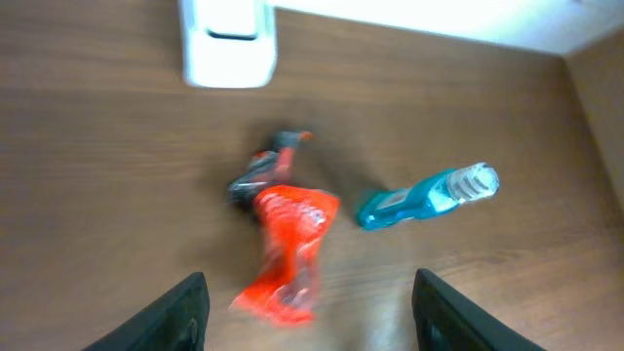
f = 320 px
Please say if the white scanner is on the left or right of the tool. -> Left.
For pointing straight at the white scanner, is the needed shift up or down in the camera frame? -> Up.
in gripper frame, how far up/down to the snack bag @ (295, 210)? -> 10.2 cm down.
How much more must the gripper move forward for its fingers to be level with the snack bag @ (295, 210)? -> About 20.7 cm.
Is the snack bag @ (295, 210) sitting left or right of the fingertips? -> Left.
